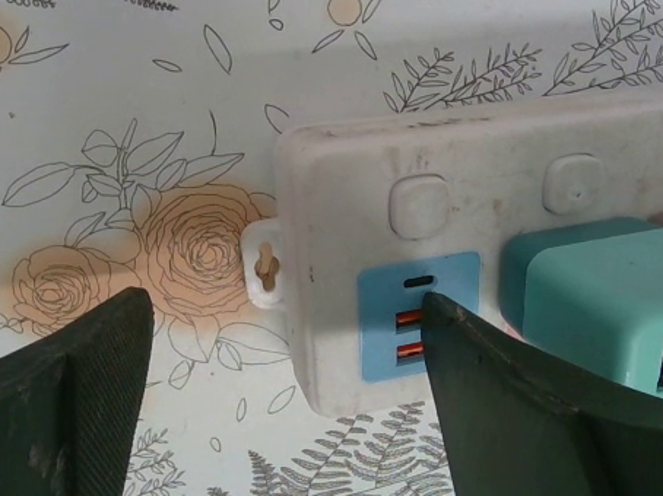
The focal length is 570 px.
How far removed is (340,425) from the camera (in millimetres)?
199

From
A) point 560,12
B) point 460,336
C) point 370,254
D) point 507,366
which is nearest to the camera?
point 507,366

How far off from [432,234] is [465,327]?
37 millimetres

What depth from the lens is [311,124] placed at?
0.16 m

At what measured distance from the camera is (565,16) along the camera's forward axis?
0.17m

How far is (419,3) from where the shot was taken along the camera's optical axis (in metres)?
0.15

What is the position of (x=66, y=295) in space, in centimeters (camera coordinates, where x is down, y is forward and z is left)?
(1.3, 15.6, 7.5)

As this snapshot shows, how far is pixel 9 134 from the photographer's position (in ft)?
0.45

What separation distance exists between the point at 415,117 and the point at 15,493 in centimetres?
12.5

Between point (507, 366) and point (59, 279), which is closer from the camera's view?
point (507, 366)

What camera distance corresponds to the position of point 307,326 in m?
0.15

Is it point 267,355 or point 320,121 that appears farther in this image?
point 267,355

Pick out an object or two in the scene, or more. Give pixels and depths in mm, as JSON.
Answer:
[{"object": "blue USB panel", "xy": [416, 317], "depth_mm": 154}]

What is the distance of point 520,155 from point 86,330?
0.357 feet

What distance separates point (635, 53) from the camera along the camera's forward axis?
7.05 inches

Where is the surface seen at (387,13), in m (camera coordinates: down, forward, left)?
(-0.063, 0.153, -0.015)

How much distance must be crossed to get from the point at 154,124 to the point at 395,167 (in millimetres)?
64

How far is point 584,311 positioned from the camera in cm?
12.5
